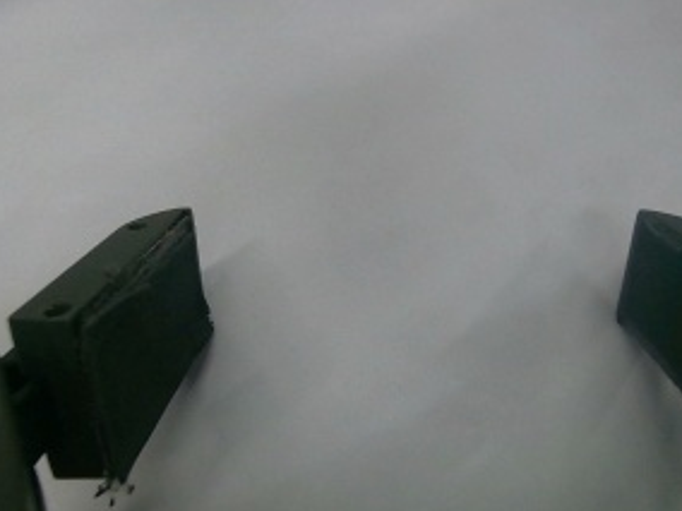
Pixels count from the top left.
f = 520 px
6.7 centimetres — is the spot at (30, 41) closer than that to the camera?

no

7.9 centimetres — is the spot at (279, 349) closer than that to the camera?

no

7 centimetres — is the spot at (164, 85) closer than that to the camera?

no

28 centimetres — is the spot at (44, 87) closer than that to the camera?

yes

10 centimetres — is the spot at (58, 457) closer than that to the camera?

yes

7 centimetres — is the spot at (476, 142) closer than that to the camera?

no

